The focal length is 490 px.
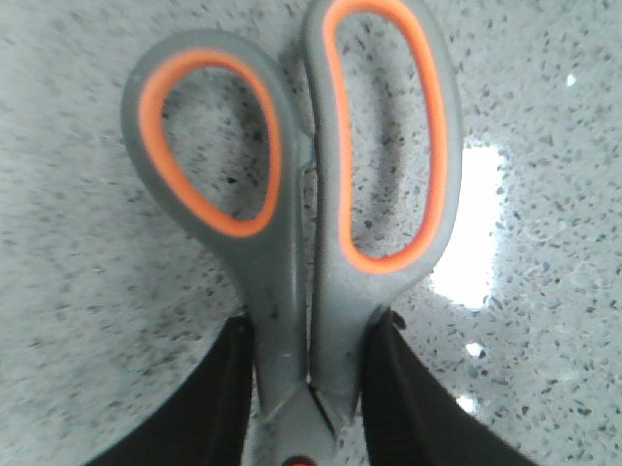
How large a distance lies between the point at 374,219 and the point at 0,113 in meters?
0.127

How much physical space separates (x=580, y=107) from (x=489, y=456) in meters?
0.121

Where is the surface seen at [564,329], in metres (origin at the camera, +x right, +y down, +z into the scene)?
(0.078, 0.030, 0.155)

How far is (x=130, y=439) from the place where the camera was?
7.0cm

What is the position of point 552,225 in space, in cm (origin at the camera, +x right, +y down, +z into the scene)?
(7.4, -0.2, 15.3)

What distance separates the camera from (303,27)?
0.115 m

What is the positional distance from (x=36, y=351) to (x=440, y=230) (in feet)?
0.454

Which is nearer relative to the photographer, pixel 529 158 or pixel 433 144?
pixel 433 144

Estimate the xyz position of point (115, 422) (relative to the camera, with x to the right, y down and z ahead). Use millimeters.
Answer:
(-65, 62, 168)

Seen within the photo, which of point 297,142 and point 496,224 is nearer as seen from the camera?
point 297,142

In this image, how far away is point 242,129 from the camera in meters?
0.157

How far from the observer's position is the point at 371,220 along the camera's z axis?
0.511ft

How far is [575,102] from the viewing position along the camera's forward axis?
150mm

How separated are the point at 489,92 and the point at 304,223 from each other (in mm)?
70

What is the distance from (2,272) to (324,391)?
12.2cm

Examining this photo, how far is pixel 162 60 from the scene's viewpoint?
11.1 cm

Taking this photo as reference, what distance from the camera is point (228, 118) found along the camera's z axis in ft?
0.515

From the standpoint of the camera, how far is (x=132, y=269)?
16.3 cm

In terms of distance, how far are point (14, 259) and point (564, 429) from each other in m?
0.184

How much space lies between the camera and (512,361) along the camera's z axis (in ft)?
0.513

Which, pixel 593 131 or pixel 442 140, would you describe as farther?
pixel 593 131
